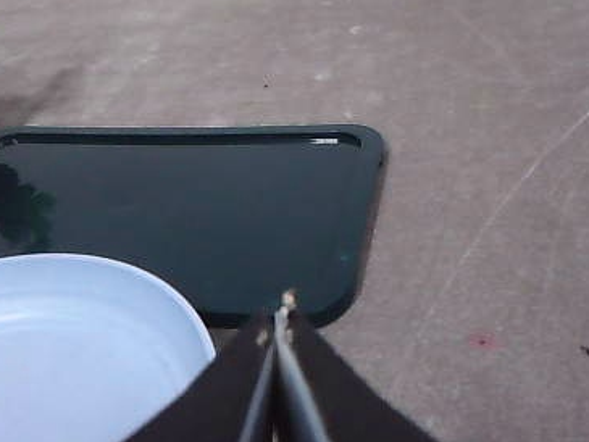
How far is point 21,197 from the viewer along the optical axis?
1.349 feet

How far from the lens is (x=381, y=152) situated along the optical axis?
39.8 cm

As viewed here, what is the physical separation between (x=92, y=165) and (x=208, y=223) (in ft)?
0.35

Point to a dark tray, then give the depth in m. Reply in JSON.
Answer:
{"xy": [152, 208], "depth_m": 0.384}

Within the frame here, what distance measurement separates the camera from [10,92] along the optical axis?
1.786 feet

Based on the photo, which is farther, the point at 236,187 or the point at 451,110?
the point at 451,110

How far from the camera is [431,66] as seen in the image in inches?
19.14

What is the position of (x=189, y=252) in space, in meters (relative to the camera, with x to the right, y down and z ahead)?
(-0.051, 0.015, 0.350)

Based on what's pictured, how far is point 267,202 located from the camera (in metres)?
0.38

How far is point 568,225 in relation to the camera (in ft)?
1.10

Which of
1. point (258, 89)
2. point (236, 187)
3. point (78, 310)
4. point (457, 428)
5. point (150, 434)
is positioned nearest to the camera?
point (150, 434)

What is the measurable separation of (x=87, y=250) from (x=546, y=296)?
215 millimetres

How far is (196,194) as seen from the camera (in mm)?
391

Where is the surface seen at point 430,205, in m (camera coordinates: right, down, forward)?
(0.067, -0.008, 0.362)

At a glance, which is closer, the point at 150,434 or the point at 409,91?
the point at 150,434

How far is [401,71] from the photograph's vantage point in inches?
19.12

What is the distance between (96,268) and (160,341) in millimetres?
46

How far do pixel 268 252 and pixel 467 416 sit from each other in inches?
4.81
